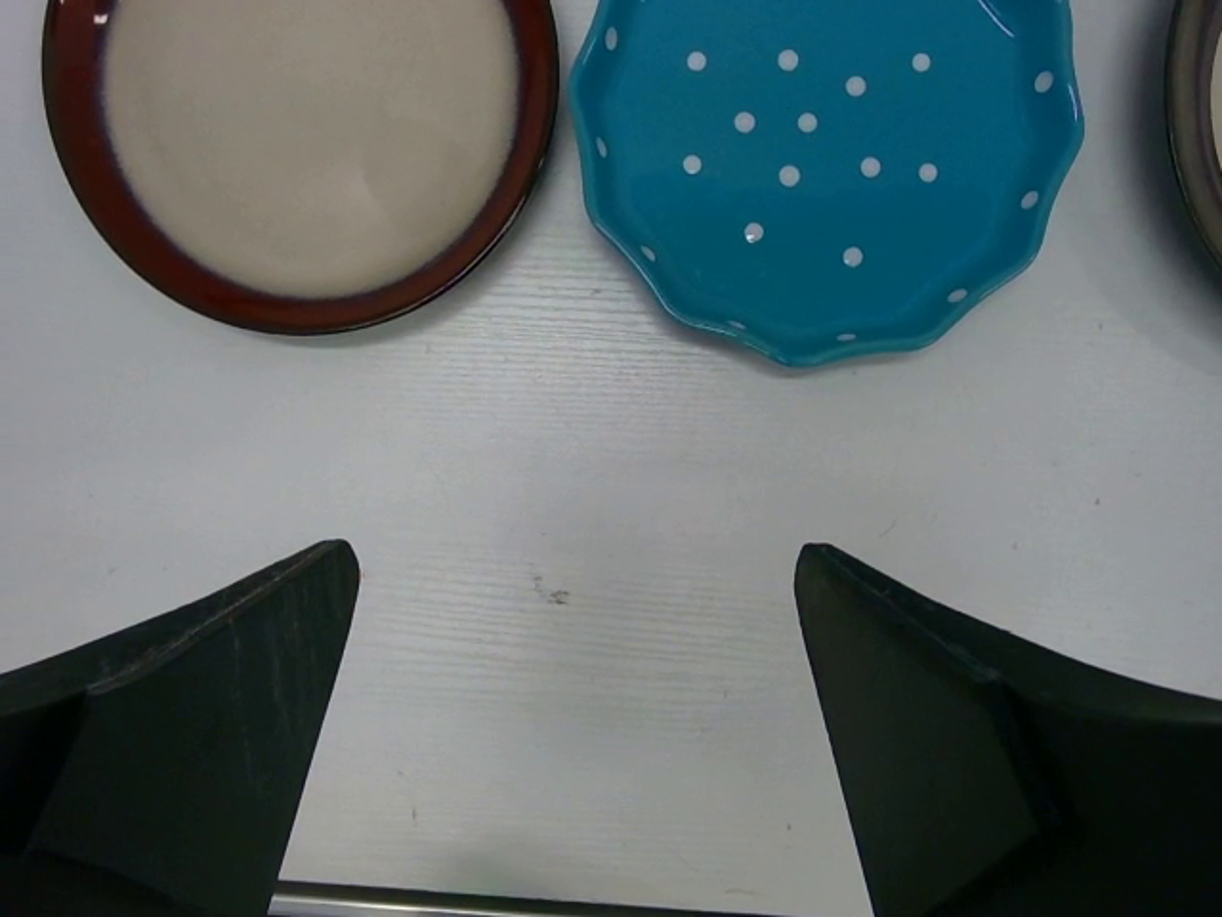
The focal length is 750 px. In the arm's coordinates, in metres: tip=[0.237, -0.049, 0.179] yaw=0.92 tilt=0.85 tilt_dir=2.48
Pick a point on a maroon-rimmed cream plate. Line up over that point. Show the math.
Maroon-rimmed cream plate: at (73, 37)
Where the gripper would land: (586, 498)
Error right in the image ≈ -0.202 m
Error up in the image ≈ 0.183 m
Image right, in the arm's axes = (cos(yaw), sin(yaw)) = (cos(0.92), sin(0.92)) = (0.606, 0.796)
Image up, in the arm's axes = (-sin(yaw), cos(yaw)) = (-0.796, 0.606)
Move = error right × image right + error up × image up = -0.202 × (0.606, 0.796) + 0.183 × (-0.796, 0.606) = (-0.268, -0.050) m
Goal = tip + move = (0.237, -0.049) + (-0.268, -0.050) = (-0.031, -0.099) m
Distance to move = √((-0.268)² + (-0.050)²) = 0.273 m
Lined up before the move (within 0.02 m)? 0.273 ≥ 0.02, so no
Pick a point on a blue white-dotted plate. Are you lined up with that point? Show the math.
Blue white-dotted plate: at (821, 176)
Where the gripper would land: (586, 498)
Error right in the image ≈ 0.095 m
Error up in the image ≈ 0.131 m
Image right, in the arm's axes = (cos(yaw), sin(yaw)) = (cos(0.92), sin(0.92)) = (0.606, 0.796)
Image up, in the arm's axes = (-sin(yaw), cos(yaw)) = (-0.796, 0.606)
Move = error right × image right + error up × image up = 0.095 × (0.606, 0.796) + 0.131 × (-0.796, 0.606) = (-0.047, 0.155) m
Goal = tip + move = (0.237, -0.049) + (-0.047, 0.155) = (0.190, 0.106) m
Distance to move = √((-0.047)² + 0.155²) = 0.162 m
Lined up (within 0.02 m)? 0.162 ≥ 0.02, so no
